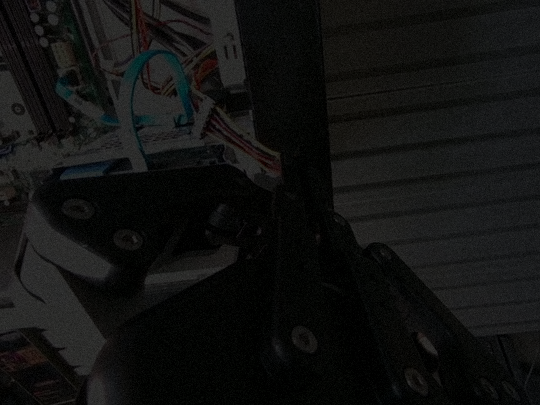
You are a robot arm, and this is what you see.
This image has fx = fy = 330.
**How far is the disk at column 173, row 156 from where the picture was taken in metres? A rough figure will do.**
0.20 meters

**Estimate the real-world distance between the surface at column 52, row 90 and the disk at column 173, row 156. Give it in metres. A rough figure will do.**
0.19 meters

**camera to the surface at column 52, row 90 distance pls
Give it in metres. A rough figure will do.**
0.30 meters

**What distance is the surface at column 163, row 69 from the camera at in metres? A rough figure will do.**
0.30 meters

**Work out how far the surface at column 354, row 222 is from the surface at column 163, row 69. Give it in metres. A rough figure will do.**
0.26 meters

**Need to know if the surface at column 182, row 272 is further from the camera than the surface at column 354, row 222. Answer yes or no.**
No

